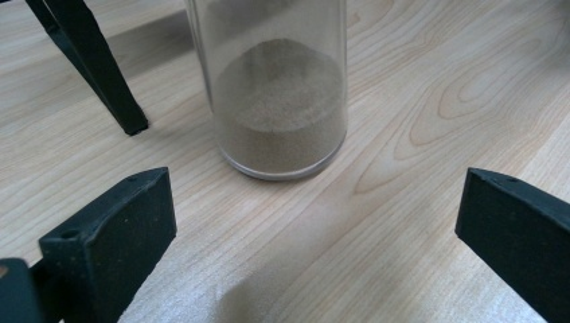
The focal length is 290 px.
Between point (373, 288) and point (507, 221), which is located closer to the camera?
point (507, 221)

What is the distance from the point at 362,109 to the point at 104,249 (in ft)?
0.696

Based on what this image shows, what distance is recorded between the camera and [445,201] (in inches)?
7.02

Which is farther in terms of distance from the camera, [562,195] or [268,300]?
[562,195]

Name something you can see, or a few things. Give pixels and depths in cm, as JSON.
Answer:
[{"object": "jar", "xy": [280, 101], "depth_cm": 15.5}]

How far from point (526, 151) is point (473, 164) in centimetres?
4.2

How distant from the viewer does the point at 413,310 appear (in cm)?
13.9

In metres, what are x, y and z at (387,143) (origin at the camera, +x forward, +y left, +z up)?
(0.211, -0.076, 0.013)

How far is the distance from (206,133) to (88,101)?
4.78 inches

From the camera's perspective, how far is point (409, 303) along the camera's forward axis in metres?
0.142

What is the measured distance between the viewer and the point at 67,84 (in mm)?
273

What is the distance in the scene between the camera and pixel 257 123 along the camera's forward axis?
0.162 meters

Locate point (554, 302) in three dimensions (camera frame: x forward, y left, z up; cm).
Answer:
(6.6, -6.1, -3.2)

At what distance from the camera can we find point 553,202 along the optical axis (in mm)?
70

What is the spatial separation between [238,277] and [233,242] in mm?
20

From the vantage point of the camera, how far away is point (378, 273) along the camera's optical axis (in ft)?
0.497

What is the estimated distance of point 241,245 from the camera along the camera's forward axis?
0.536 ft

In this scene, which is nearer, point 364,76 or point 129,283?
point 129,283
